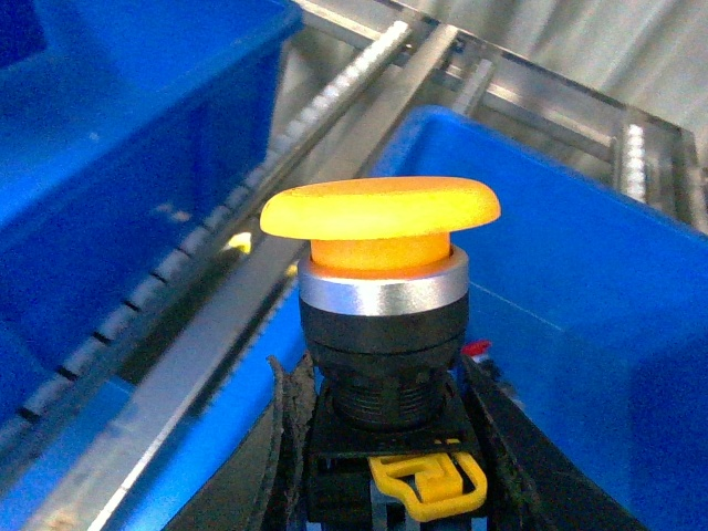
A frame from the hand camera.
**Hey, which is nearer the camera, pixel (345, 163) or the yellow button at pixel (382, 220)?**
yellow button at pixel (382, 220)

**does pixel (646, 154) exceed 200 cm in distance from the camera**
nope

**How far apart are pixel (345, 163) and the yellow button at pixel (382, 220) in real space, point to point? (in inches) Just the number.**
17.2

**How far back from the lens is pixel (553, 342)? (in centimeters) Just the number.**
46.5

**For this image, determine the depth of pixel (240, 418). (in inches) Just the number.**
7.8

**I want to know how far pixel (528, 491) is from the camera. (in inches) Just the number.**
2.5

